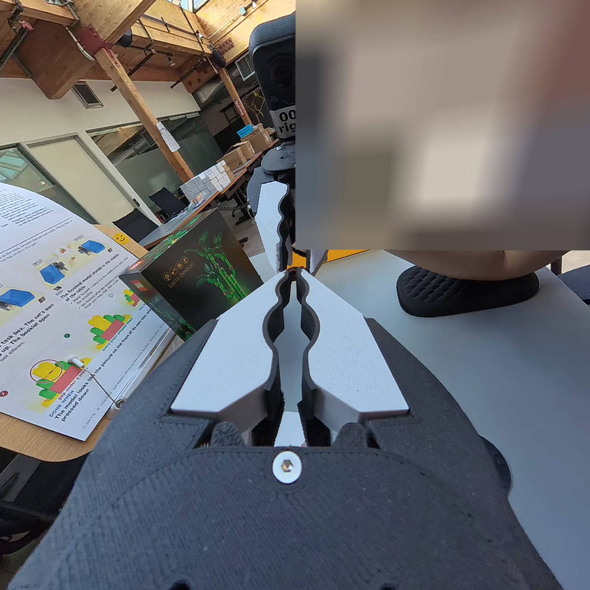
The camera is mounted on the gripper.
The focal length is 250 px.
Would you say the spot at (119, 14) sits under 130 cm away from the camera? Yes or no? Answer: no
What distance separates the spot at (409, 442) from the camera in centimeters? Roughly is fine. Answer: around 6 cm
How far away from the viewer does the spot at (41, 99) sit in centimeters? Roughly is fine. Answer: around 379 cm
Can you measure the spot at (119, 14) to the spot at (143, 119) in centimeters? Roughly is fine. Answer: around 111 cm
